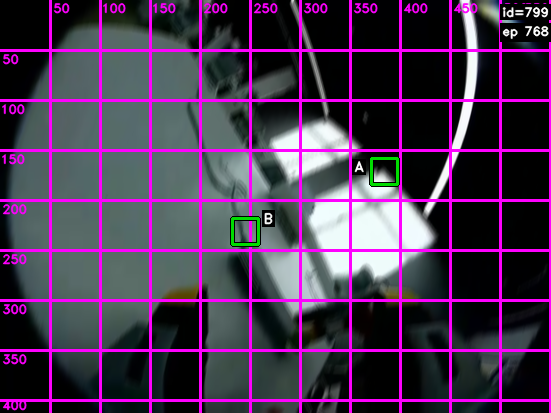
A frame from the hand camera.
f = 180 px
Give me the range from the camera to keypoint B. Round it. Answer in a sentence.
The camera's distance to keypoint B comes out to 0.4 m.

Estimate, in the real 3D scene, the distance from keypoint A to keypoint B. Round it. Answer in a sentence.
The segment joining keypoint A and keypoint B has a length of 3.5 m.

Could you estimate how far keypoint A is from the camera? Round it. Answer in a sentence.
Keypoint A lies at roughly 3.1 m from the camera.

